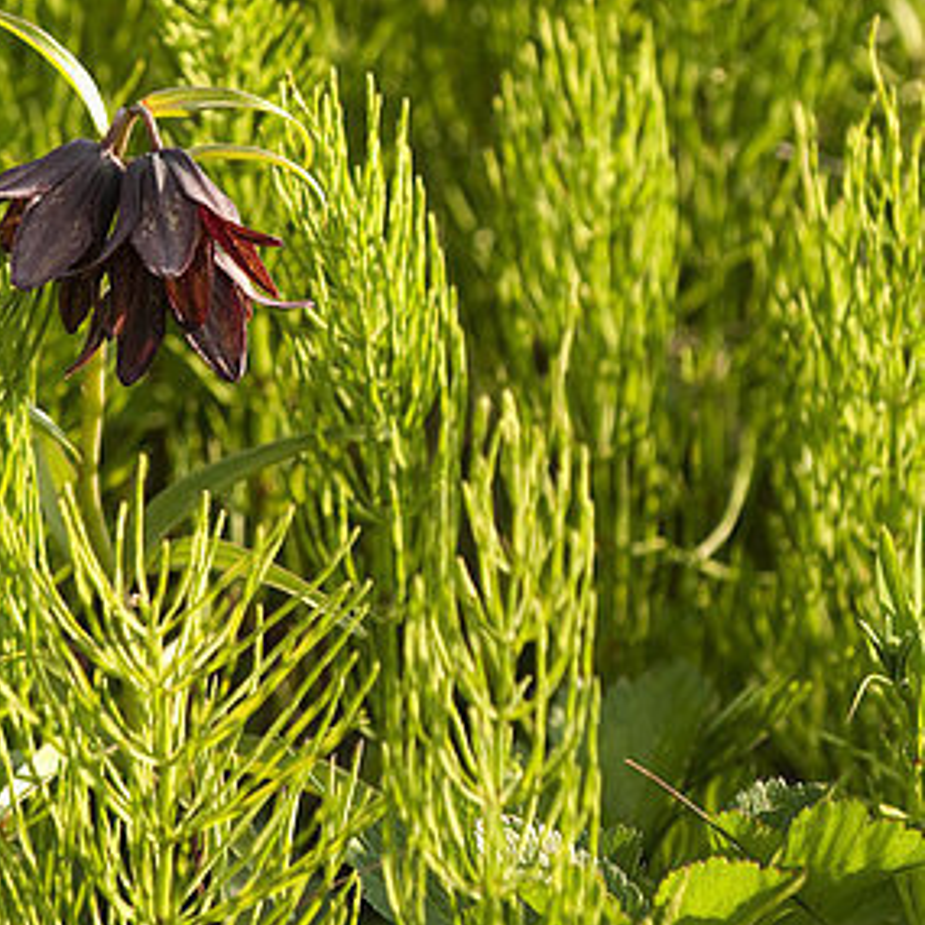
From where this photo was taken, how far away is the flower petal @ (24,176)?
approximately 45.2 centimetres
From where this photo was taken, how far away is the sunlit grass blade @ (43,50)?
approximately 45.9 centimetres
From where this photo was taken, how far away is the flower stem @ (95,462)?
approximately 47.1 centimetres
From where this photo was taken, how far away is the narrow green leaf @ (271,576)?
approximately 46.8 centimetres
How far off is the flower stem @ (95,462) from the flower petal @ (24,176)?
approximately 4.9 centimetres
